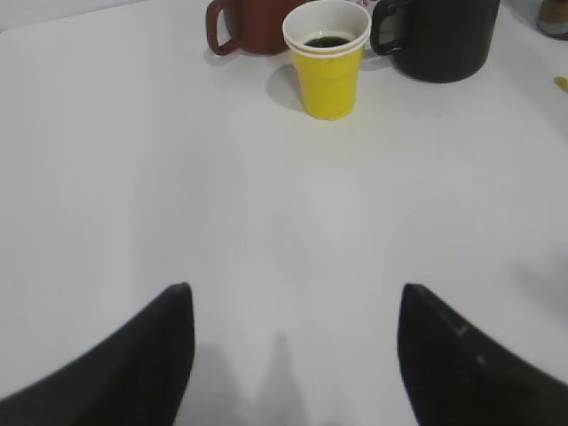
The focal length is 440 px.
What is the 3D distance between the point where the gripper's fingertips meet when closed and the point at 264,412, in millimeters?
165

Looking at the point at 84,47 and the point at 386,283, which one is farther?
the point at 84,47

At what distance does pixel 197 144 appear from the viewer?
403 mm

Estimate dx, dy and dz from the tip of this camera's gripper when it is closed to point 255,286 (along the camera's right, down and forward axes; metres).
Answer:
(-0.022, 0.030, 0.186)

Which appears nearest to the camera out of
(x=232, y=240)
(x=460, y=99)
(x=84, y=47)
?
(x=232, y=240)

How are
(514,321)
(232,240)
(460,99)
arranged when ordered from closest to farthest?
(514,321) < (232,240) < (460,99)

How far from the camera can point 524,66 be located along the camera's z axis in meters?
0.421

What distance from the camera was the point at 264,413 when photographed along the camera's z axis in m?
0.255

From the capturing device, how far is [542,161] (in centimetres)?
34.8

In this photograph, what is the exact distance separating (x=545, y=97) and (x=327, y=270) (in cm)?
26.0

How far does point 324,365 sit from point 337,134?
20.3cm

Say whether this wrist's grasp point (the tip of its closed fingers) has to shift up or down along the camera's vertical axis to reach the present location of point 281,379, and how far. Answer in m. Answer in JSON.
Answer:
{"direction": "down", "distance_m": 0.078}

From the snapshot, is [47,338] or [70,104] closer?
[47,338]

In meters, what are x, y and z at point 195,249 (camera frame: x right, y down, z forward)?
(-0.067, 0.039, 0.331)

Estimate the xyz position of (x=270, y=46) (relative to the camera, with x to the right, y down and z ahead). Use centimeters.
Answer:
(-1.5, -16.1, 46.5)

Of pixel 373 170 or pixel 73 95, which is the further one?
pixel 73 95

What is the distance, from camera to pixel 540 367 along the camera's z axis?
0.255m

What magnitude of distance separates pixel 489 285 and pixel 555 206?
0.286 ft

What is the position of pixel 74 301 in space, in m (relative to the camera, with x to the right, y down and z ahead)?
(-0.149, 0.074, 0.315)

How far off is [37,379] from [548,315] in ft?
1.068

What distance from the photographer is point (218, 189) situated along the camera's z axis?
1.200 feet

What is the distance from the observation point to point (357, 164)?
1.203 ft

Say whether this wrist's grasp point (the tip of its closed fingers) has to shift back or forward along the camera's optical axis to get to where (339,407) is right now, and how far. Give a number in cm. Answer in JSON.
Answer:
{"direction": "forward", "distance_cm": 13.2}

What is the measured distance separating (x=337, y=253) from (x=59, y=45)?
17.25 inches

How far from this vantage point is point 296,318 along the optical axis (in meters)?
0.289

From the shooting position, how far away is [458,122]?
1.260 ft

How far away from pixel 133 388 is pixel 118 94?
0.432 m
